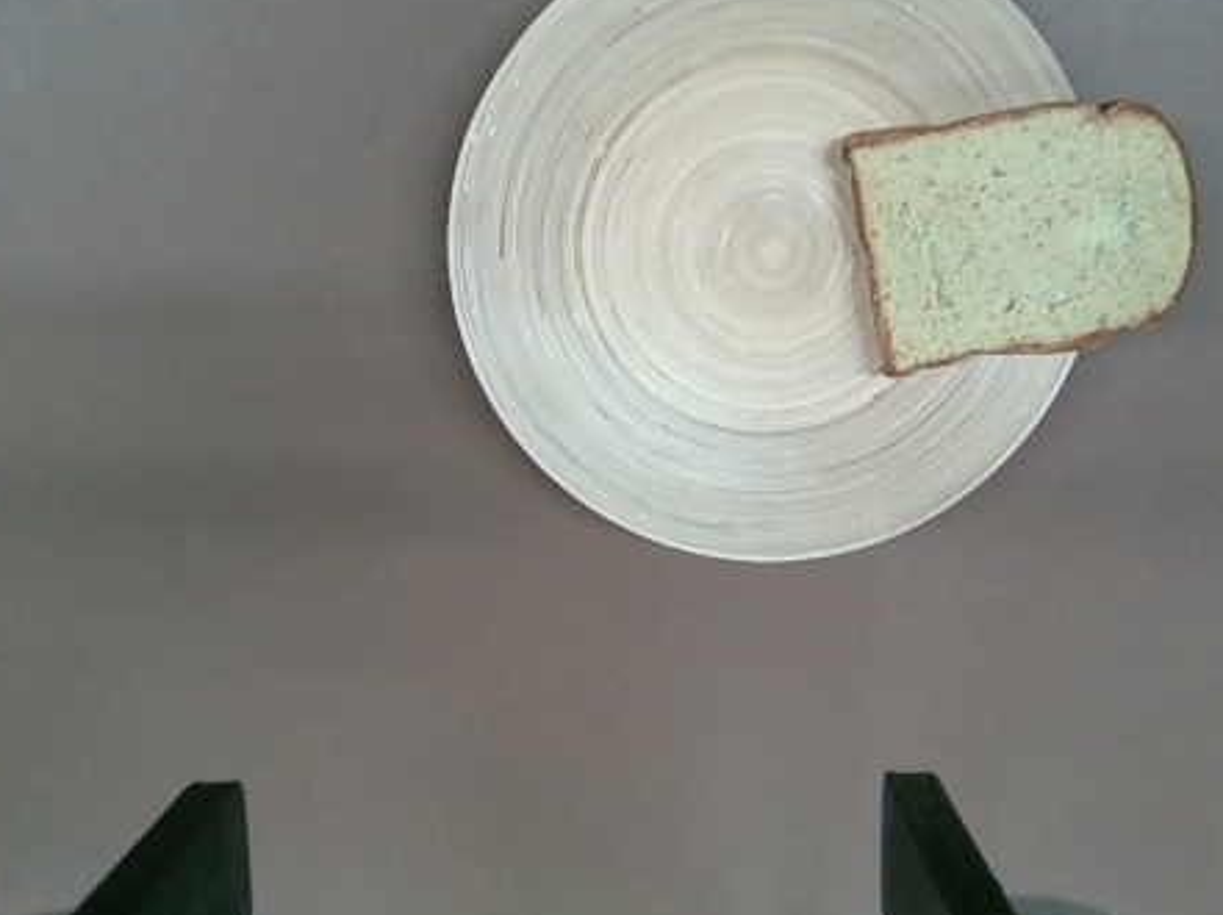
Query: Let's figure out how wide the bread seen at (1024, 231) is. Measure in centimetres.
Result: 14 centimetres.
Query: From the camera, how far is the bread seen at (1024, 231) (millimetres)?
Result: 480 millimetres.
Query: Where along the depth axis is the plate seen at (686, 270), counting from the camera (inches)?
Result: 21 inches.
